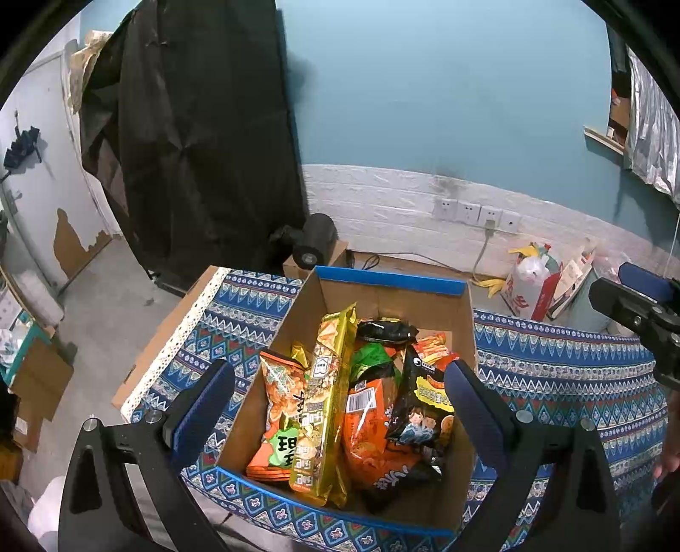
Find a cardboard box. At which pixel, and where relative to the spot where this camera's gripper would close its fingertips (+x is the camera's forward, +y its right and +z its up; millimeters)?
(298, 306), offset (220, -54, 8)

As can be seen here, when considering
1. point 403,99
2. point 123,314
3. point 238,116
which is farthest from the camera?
point 123,314

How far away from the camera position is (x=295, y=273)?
3.172 feet

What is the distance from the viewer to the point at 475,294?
93.9cm

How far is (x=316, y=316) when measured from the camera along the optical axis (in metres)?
0.410

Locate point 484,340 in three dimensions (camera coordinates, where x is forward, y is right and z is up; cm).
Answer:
(37.2, 23.9, -8.9)

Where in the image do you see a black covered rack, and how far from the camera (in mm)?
(191, 149), 461 mm

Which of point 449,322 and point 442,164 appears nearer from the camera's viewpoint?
point 449,322

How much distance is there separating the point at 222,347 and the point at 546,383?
0.575 metres

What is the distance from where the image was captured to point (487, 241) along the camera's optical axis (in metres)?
0.868

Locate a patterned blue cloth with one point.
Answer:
(565, 374)

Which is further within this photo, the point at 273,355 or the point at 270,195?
the point at 270,195

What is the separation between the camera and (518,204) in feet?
2.371

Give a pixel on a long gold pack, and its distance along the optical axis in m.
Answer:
(325, 408), 0.231 m

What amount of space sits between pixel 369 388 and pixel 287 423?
0.093 metres

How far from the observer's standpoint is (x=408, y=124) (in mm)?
694

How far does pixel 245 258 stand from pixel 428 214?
25.73 inches

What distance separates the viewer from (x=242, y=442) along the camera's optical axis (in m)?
0.229

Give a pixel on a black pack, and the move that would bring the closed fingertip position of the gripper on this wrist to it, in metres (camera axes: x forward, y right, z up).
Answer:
[421, 404], offset (0.106, 0.085, -0.085)

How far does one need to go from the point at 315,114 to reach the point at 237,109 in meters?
0.321

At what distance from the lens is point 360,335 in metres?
0.360

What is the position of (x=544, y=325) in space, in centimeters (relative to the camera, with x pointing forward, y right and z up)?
(36.7, 38.1, -7.3)
